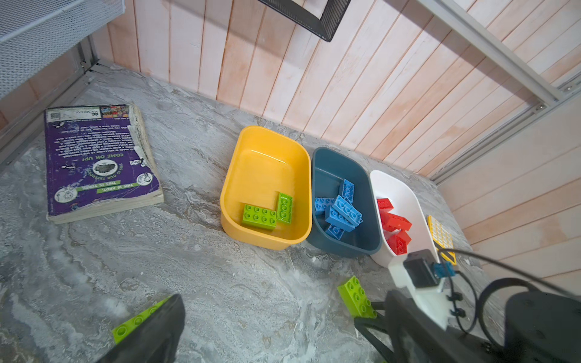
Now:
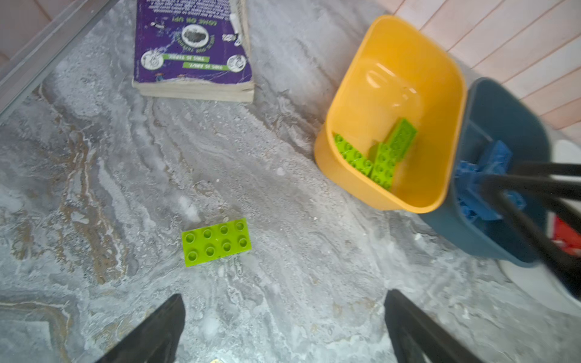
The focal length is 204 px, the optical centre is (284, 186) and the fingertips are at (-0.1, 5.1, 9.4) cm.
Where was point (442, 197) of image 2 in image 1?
[310, 226]
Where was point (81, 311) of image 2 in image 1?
out of view
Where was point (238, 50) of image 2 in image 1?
[145, 169]
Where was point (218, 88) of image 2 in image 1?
[131, 200]
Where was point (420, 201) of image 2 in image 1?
[300, 234]
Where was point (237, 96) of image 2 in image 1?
[150, 201]
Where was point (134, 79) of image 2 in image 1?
[48, 214]
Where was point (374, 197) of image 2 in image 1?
[270, 243]
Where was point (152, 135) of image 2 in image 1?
[70, 255]
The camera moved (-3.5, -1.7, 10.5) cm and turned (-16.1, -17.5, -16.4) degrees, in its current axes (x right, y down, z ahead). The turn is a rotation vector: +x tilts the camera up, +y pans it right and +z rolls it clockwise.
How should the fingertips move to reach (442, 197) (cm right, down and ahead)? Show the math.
Match in image 1: (310, 226)
Lens distortion: small
With the camera's turn undone = (310, 226) rotated by (16.1, 17.5, 16.4) degrees = (371, 185)
Parallax in x = 371 - 442 = -71 px
Pixels from centre = 371 - 284 = 87 px
Depth = (focal length × move right - pixels from centre × move ahead) / parallax = (204 × (-3.5) - 87 × 10.5) / (-71) = (-714 - 913.5) / (-71) = -1627.5 / (-71) = 22.9 cm
Right of the camera = (x - centre x) × depth / focal length = (442 - 284) × 22.9 / 204 = 17.7 cm
Down from the camera = (y - centre y) × depth / focal length = (197 - 186) × 22.9 / 204 = 1.2 cm
Offset = (right, down, depth) - fingertips = (17.7, 1.2, 22.9) - (-0.1, 5.1, 9.4) = (17.8, -3.9, 13.5) cm
Between the fingers? no
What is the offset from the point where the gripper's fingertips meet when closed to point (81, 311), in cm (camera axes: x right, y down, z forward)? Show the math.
Match in image 1: out of view, so can't triangulate
Depth ≈ 18.1 cm
Right of the camera ≈ -18.1 cm
Down from the camera ≈ 10.3 cm
Offset = (right, down, depth) - fingertips = (-18.1, 10.3, 18.1) - (-0.1, 5.1, 9.4) = (-18.0, 5.2, 8.7) cm
Between the fingers? no
